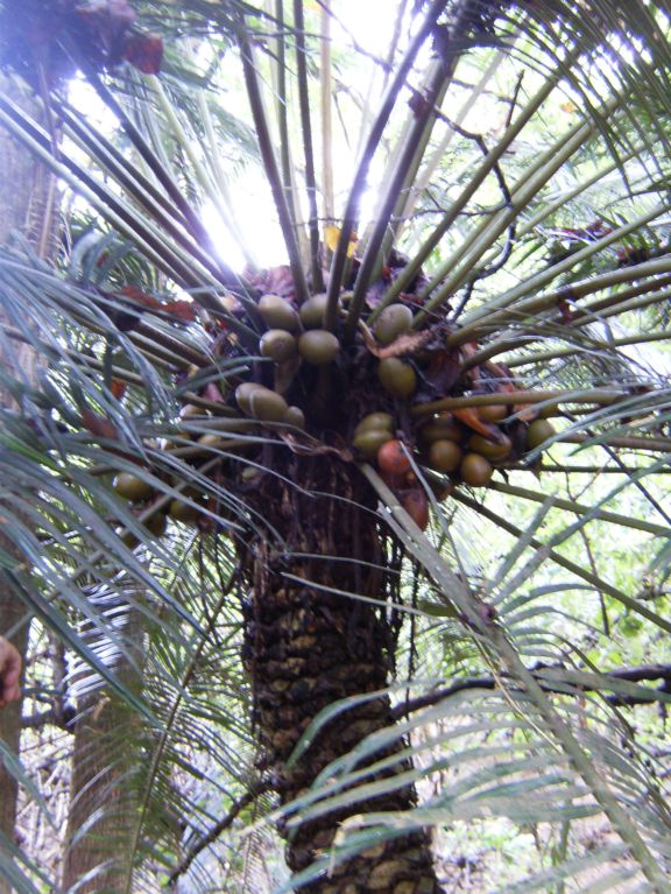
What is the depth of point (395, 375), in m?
1.355
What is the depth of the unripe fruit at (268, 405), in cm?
130.8
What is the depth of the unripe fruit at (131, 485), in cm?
138.5
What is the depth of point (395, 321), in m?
1.371
